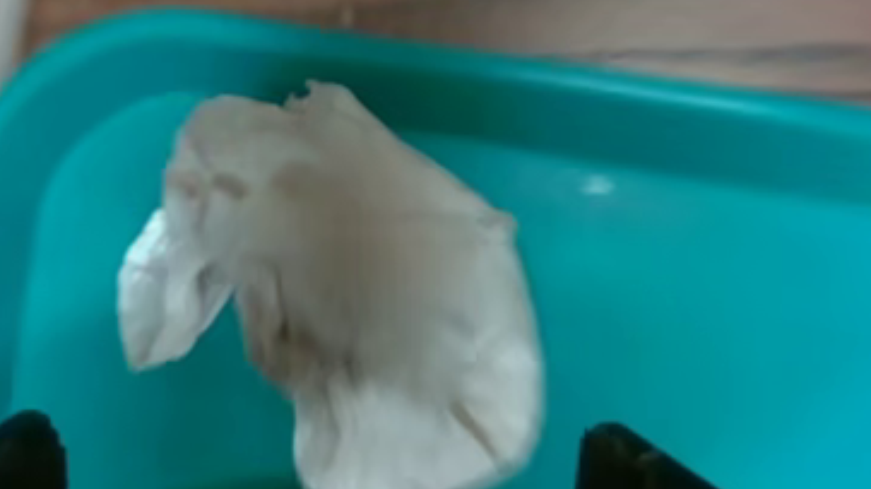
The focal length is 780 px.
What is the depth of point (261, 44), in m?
0.15
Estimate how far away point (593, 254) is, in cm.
15.0
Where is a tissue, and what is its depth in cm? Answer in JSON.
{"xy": [316, 225], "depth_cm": 10.6}
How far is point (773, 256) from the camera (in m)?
0.14
